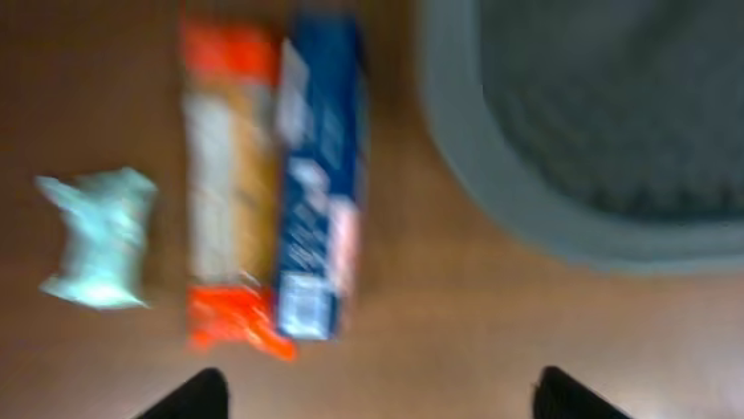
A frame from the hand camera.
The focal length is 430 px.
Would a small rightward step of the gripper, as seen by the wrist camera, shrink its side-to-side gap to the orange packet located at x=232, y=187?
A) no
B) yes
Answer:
A) no
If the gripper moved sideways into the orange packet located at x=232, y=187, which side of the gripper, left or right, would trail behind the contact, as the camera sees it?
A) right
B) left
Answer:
A) right
